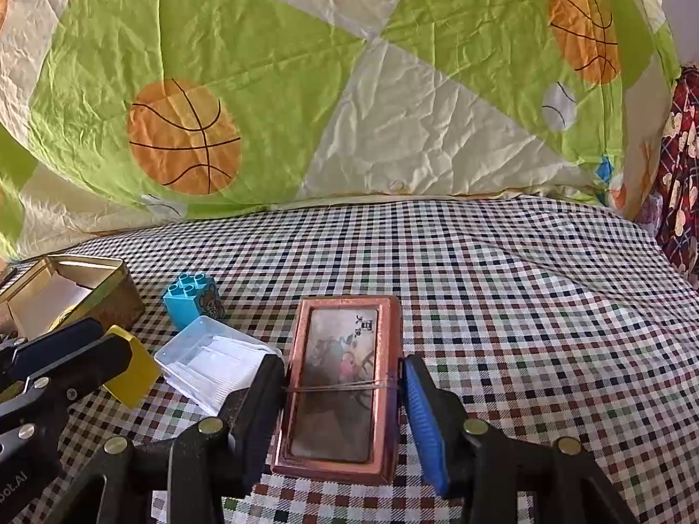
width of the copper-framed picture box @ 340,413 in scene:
1.5 inches
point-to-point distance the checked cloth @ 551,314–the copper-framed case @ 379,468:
7.8 inches
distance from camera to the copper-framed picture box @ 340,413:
4.1 inches
